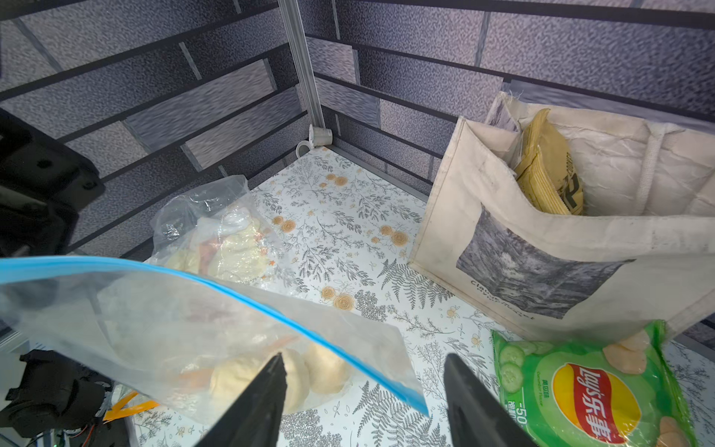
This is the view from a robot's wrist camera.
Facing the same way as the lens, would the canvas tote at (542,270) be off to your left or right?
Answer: right
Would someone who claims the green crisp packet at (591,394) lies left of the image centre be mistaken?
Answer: yes
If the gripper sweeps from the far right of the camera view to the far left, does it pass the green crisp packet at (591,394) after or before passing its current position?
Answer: before
